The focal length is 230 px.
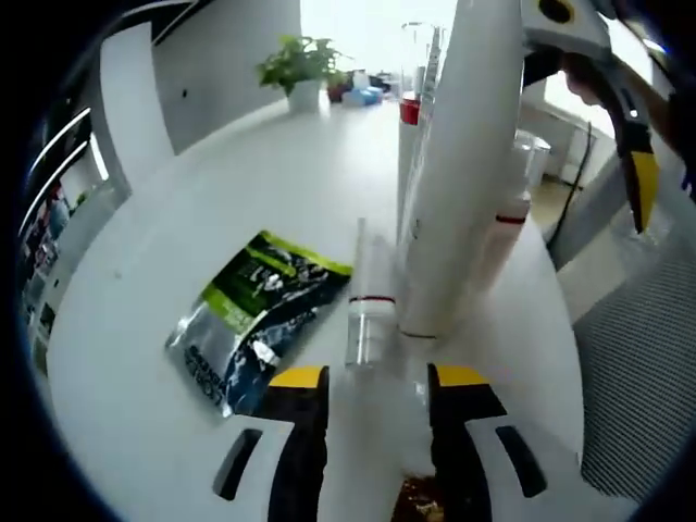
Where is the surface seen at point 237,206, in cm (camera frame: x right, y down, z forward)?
(-18.0, -8.4, 26.8)

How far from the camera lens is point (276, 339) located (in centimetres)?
14.5

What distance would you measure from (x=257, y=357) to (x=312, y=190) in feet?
0.687

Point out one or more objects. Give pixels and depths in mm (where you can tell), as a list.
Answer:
- tall white tube (457,175): 45 mm
- gold foil sachet (414,502)
- small clear bottle (372,324)
- red band (507,219)
- red collar (411,120): 83 mm
- white desk (218,197): 297 mm

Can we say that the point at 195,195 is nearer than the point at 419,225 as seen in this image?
No

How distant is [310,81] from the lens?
61.9 cm

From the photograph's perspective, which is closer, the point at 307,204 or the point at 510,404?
the point at 510,404

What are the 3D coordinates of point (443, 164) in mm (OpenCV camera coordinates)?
(16, -23, 46)

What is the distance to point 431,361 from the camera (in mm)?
134

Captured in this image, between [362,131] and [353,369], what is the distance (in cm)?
47.5

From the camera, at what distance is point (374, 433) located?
0.350 ft

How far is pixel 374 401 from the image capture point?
120 millimetres

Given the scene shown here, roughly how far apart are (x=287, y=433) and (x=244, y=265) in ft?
0.566

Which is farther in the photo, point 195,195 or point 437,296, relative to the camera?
point 195,195

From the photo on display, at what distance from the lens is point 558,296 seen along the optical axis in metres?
0.154

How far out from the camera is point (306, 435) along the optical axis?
55 millimetres

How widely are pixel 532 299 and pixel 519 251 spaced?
0.182ft

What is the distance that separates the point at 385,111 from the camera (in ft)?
1.938
